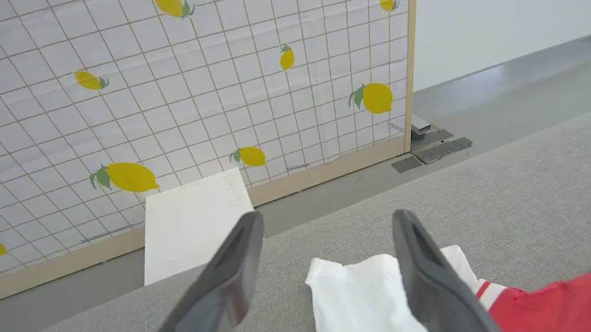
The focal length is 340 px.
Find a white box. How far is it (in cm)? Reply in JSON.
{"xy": [194, 234], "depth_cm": 66.2}
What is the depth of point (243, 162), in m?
0.809
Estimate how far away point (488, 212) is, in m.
0.311
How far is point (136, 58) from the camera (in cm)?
60.2
